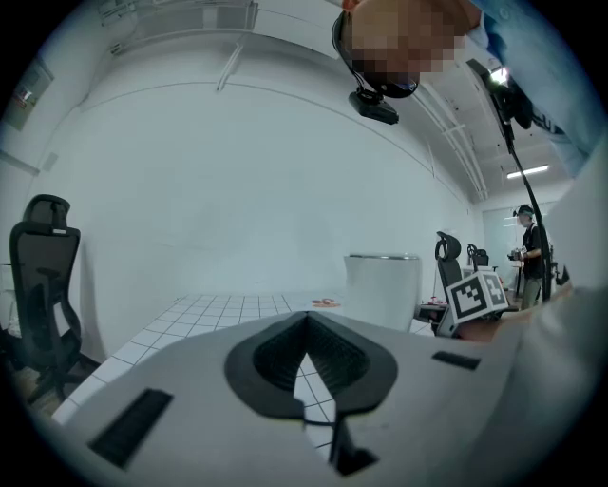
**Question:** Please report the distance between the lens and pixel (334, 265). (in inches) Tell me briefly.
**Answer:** Pixel (334, 265) is at a depth of 33.4 in.

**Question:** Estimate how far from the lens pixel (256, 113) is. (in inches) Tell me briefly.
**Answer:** Pixel (256, 113) lies at roughly 26.9 in from the camera.

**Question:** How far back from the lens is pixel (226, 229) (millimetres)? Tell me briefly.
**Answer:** The camera sees pixel (226, 229) at a depth of 635 mm.

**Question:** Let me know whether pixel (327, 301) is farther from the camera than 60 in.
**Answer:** no

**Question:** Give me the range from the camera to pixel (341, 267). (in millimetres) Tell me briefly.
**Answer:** In this image, the depth of pixel (341, 267) is roughly 866 mm.

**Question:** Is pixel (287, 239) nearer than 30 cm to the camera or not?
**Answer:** no

